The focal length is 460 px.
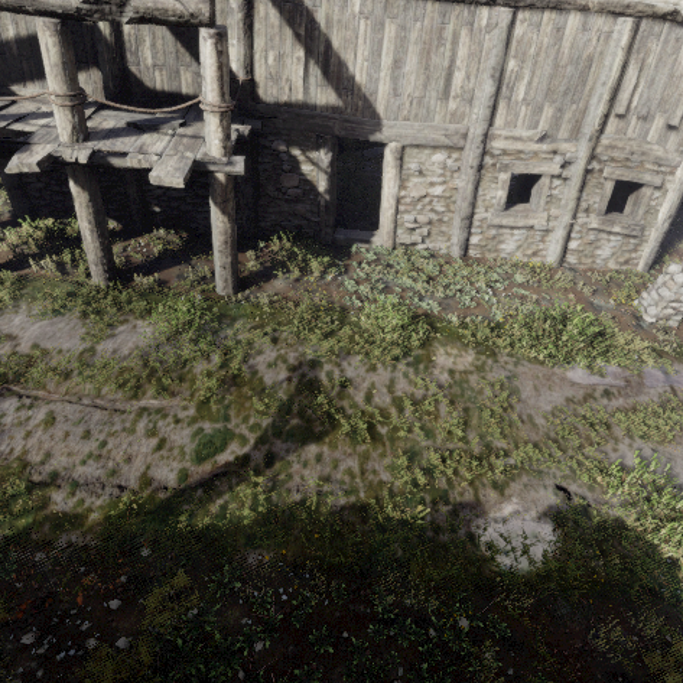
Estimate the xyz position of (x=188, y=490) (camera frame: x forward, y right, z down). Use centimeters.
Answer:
(620, -200, 195)

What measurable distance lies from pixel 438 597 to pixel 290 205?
8241 mm

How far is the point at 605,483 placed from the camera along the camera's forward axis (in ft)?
22.0

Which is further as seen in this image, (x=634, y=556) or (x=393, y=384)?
(x=393, y=384)

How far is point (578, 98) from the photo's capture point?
30.0 ft

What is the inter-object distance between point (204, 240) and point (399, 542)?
7.88 meters

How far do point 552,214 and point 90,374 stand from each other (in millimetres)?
10048

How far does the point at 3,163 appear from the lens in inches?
387

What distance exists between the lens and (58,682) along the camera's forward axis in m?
4.84

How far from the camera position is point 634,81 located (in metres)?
8.88

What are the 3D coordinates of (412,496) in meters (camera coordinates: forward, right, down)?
(6.28, 0.98, 2.10)

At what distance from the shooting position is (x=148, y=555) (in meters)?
5.75

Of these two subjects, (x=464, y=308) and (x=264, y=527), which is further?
(x=464, y=308)

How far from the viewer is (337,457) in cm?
674

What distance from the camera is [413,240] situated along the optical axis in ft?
36.0

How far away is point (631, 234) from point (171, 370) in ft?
35.5

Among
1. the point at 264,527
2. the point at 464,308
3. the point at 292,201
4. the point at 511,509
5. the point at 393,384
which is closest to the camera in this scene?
the point at 264,527

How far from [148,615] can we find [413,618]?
9.84ft

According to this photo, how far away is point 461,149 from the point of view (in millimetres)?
9739

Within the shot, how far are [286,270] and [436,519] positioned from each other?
6.11 metres

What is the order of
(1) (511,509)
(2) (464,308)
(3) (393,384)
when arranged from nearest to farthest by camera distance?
1. (1) (511,509)
2. (3) (393,384)
3. (2) (464,308)

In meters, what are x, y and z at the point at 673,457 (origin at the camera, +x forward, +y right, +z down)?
(7.26, 5.39, 1.87)

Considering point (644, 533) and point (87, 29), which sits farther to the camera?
point (87, 29)
